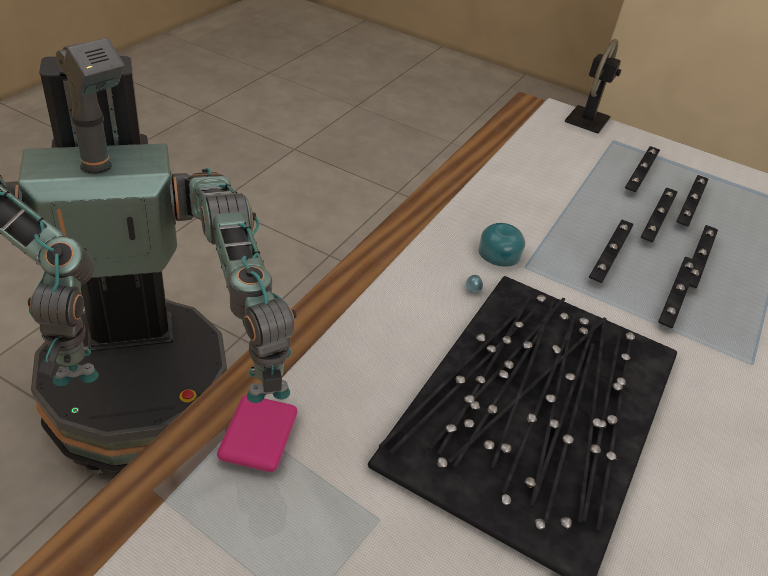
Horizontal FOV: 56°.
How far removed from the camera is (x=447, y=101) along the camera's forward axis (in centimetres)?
424.1

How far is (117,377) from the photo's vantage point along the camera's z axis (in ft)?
6.997

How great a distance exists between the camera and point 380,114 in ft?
13.229

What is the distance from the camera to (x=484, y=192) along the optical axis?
218.9cm

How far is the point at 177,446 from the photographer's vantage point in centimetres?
145.8

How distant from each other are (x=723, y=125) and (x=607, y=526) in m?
2.584

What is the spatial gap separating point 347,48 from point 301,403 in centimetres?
358.7

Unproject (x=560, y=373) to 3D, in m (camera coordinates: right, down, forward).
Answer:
(0.392, 0.190, 1.611)

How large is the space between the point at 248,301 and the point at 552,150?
4.978ft

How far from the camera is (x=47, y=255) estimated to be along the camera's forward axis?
1.230m

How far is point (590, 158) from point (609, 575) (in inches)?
58.66

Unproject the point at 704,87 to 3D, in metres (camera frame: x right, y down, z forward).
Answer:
(1.455, -0.910, 3.292)

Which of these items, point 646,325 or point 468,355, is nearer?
point 468,355

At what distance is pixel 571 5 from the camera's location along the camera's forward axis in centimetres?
427.0

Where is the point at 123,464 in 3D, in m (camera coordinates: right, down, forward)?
(-0.753, 0.510, 2.096)

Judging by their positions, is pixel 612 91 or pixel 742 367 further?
pixel 612 91

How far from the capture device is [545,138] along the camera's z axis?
248.4 cm

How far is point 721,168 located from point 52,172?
6.806 feet

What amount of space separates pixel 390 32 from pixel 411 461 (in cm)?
405.3

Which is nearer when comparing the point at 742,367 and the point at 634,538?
the point at 634,538

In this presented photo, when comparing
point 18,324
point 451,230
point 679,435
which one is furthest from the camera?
point 18,324

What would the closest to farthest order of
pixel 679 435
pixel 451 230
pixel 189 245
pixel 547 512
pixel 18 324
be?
pixel 547 512 < pixel 679 435 < pixel 451 230 < pixel 18 324 < pixel 189 245

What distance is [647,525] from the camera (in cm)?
138.7
